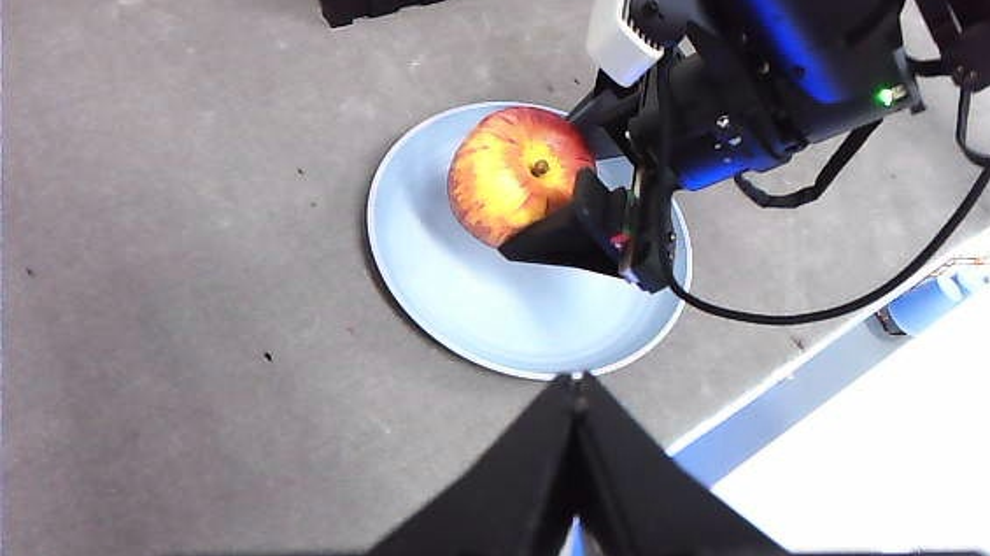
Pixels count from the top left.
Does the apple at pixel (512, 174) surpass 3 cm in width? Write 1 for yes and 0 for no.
1

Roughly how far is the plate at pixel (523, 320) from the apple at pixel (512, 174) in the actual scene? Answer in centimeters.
roughly 9.8 cm

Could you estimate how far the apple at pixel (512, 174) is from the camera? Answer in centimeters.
Approximately 40.2 cm.

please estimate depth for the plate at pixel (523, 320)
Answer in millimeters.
Somewhere near 460 mm.

